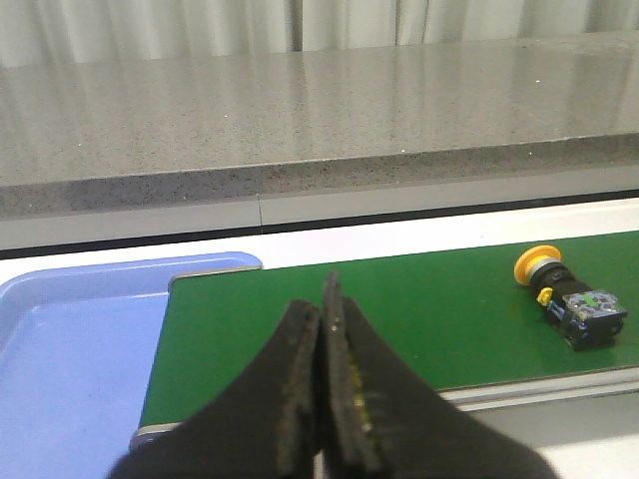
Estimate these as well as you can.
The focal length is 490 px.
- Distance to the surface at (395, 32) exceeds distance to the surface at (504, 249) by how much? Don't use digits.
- seventy-two centimetres
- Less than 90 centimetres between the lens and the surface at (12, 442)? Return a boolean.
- true
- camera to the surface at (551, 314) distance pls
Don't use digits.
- thirty-five centimetres
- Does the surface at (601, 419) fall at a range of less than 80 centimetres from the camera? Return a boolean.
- true
